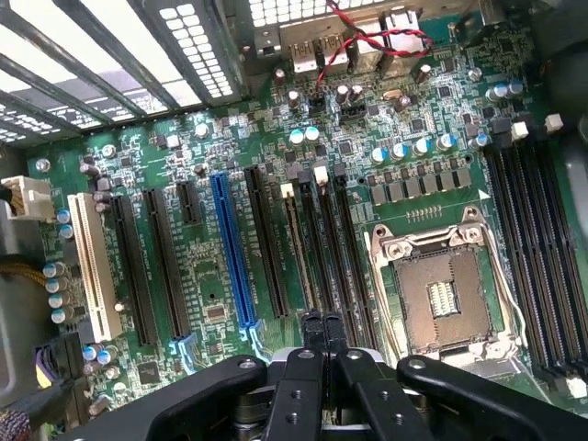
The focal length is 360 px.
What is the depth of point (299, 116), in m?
0.22
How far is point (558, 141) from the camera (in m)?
0.21
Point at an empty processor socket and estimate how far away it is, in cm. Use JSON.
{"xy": [441, 299], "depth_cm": 21.4}
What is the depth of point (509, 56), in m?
0.22
